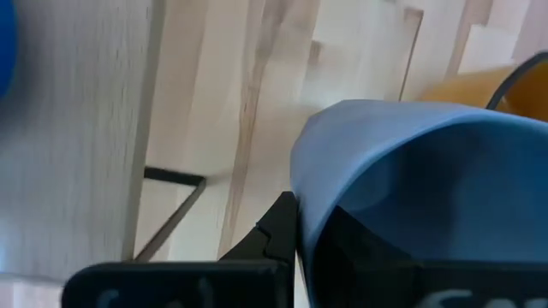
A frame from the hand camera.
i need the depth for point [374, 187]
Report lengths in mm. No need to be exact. 149
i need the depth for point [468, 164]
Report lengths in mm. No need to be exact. 116
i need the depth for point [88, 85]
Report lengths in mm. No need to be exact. 79
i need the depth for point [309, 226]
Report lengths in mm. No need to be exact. 78
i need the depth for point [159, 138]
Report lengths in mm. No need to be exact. 228
